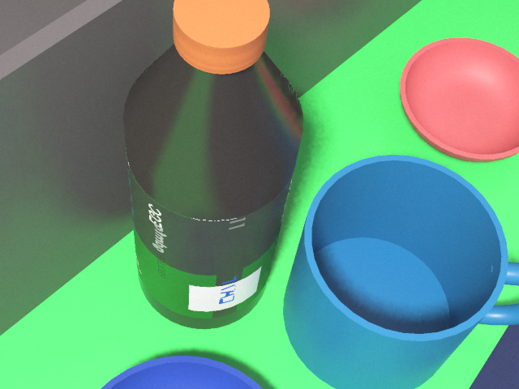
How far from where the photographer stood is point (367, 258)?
0.439 meters

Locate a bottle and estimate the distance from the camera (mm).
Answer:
(210, 164), 293 mm

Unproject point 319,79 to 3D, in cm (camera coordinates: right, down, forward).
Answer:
(3.4, -6.7, 49.3)

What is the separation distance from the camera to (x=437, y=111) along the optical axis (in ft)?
1.604

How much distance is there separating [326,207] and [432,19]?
195 millimetres

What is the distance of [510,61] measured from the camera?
0.490 metres

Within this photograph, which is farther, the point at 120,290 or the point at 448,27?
the point at 448,27

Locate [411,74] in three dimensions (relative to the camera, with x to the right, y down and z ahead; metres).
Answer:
(0.086, -0.068, 0.484)

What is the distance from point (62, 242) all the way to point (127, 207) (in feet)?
0.132

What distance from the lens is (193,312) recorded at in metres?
0.398

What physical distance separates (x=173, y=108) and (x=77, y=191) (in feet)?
0.319

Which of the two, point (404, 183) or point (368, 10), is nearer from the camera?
point (404, 183)

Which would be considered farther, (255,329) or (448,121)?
(448,121)

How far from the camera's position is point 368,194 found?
1.324 ft

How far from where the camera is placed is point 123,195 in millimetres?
403

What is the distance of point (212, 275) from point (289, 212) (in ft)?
0.334

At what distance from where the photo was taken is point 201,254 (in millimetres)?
342

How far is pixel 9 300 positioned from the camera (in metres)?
0.388
